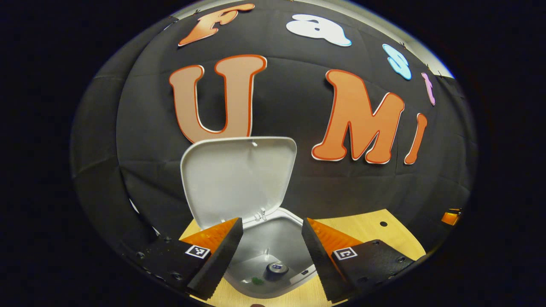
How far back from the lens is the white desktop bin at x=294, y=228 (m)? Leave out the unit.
0.300
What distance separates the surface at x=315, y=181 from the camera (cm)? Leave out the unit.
44.6
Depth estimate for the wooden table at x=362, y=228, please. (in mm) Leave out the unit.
519
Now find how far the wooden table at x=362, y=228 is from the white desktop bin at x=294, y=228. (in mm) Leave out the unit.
539
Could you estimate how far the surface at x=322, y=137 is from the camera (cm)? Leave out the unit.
38.5
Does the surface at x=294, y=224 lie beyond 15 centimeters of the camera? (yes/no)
Yes
